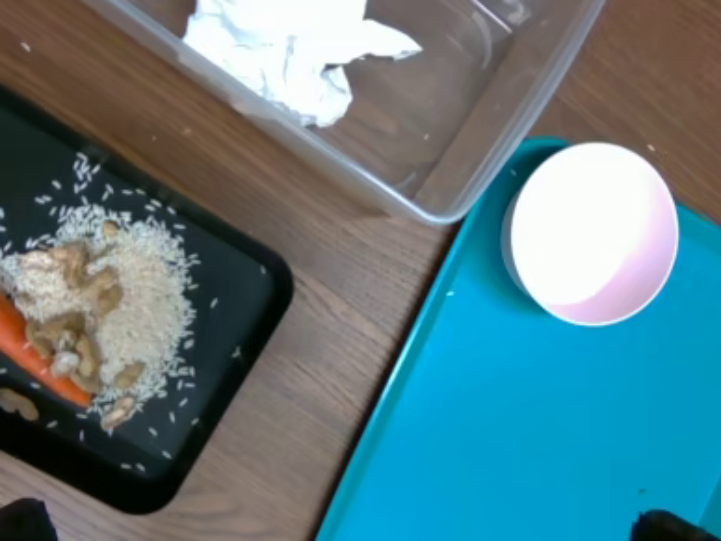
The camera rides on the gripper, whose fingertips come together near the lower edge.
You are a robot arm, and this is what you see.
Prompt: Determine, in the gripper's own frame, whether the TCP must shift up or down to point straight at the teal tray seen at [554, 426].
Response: down

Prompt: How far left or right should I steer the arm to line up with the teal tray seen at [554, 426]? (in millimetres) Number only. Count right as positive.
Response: 158

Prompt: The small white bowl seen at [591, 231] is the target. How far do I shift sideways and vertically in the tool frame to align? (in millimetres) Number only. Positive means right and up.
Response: 176, -61

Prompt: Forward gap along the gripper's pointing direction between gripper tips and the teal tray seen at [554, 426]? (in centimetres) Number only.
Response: 30.3

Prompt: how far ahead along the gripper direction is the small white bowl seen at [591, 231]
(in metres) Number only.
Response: 0.346

